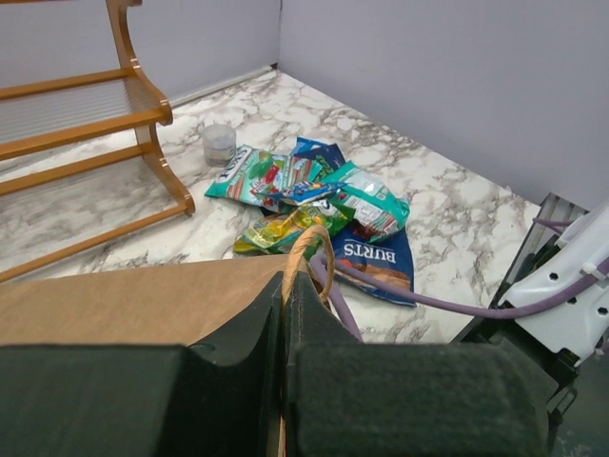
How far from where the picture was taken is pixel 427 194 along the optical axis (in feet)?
2.318

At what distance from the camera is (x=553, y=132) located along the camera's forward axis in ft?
2.263

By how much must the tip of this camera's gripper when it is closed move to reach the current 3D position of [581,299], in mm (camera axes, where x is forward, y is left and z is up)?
(99, -191, -26)

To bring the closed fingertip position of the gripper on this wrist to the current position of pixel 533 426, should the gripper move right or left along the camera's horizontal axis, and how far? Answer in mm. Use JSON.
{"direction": "right", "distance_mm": 25}

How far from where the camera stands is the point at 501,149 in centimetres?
76.3

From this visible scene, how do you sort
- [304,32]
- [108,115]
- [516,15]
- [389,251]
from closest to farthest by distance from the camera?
[108,115]
[389,251]
[516,15]
[304,32]

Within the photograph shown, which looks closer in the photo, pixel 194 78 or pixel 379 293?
pixel 379 293

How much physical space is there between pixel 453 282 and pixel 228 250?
13.50 inches

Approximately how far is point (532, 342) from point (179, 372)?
30.3cm

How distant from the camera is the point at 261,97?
0.861 m

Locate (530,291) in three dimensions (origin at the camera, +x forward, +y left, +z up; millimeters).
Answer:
(265, -159, -42)

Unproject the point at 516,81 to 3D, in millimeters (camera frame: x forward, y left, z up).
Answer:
(684, -386, 282)

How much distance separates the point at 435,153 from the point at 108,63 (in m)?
0.662

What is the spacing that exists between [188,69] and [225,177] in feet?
1.123

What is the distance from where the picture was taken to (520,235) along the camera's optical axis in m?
0.665

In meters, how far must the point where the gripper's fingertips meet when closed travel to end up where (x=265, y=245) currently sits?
0.360

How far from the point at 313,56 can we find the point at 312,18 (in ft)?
0.281

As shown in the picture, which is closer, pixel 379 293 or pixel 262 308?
pixel 262 308

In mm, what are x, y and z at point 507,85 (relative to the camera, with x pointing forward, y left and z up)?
(697, -377, 280)

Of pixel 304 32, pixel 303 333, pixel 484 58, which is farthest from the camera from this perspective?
pixel 304 32

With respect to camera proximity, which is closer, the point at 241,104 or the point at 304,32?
the point at 241,104

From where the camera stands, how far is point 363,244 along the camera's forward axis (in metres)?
0.560

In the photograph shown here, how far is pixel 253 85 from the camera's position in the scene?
89.5cm

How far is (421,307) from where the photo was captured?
1.733 feet

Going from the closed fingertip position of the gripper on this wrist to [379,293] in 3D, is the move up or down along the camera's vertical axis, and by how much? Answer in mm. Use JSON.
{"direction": "down", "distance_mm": 65}

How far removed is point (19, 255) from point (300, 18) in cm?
78.2

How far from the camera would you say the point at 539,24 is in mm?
621
